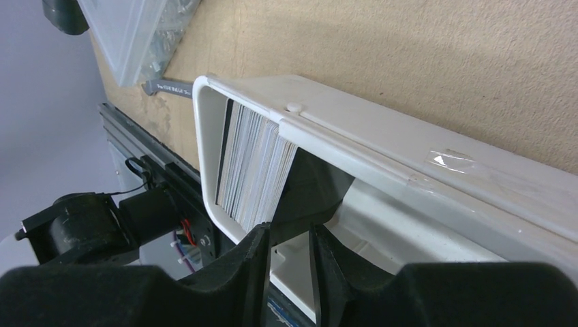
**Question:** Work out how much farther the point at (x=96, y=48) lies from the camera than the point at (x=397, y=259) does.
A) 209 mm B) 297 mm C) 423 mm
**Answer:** B) 297 mm

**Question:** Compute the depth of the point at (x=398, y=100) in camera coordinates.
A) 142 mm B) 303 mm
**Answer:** A) 142 mm

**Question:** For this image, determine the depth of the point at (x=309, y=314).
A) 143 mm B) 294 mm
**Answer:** A) 143 mm

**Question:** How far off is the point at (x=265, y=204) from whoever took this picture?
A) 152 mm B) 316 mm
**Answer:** A) 152 mm

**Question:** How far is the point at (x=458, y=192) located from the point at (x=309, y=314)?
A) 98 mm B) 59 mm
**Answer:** A) 98 mm

